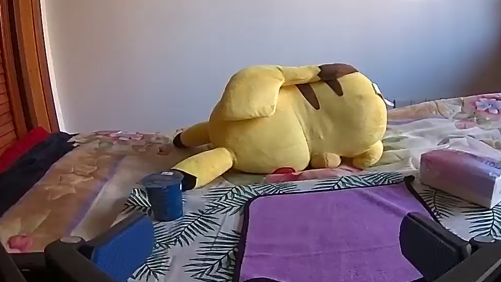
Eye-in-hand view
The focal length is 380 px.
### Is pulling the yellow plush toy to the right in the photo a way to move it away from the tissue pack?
no

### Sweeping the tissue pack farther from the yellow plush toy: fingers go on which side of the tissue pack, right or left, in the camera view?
left

